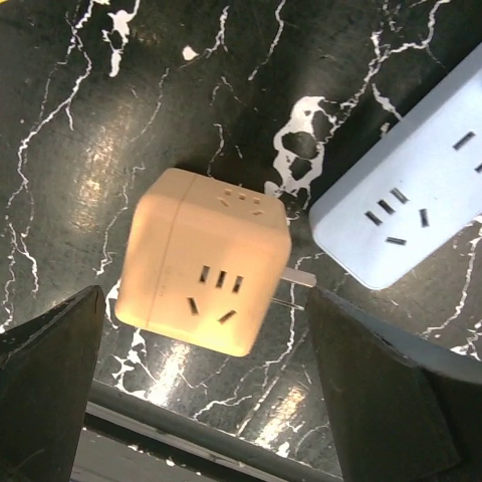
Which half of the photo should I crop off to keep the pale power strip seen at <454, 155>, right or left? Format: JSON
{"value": "left"}
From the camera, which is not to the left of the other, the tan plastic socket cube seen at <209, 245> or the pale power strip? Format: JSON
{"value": "the pale power strip"}
